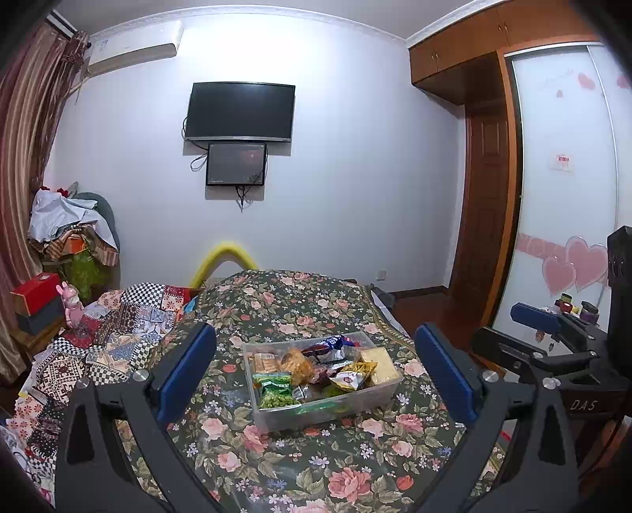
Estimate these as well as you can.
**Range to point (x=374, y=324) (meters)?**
Roughly 0.748 m.

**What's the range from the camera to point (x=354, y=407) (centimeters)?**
That's 34.5 cm.

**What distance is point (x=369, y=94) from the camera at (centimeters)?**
161.0 cm, roughly.

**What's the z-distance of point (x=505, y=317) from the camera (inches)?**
That's 42.7 in.

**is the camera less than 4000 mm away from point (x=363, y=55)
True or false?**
True.

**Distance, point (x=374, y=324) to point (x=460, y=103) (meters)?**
Just about 2.413 m.

